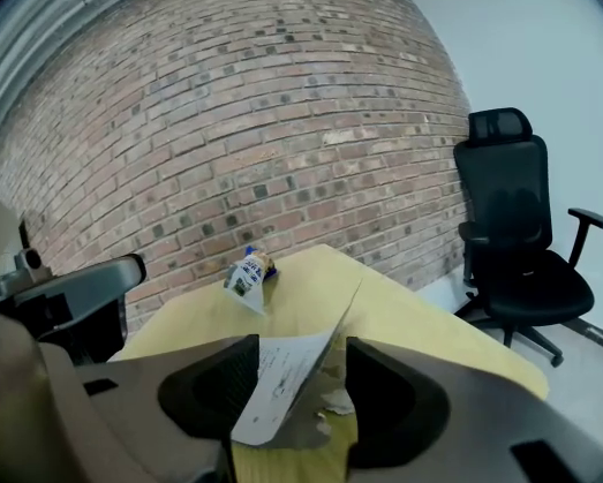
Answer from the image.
Q1. I need to know which is nearer the camera, point (233,315) or point (225,102). Tell me briefly.
A1. Point (233,315) is in front.

Q2. Which sits closer to the camera, point (325,363) or point (465,238), in this frame? Tell me briefly.
A2. It's point (325,363).

Q3. quick check: point (330,110) or point (228,278) closer to cam? Tell me briefly.
A3. Point (228,278) sits closer.

Q4. What distance separates point (436,299) from the camera? Measure in cm. A rough figure will do. Tell me briefly.
A4. Approximately 77 cm.

Q5. How far is point (436,299) to point (225,102)? Measure in cm. A rough figure will do. Tell me briefly.
A5. Straight line: 128 cm.

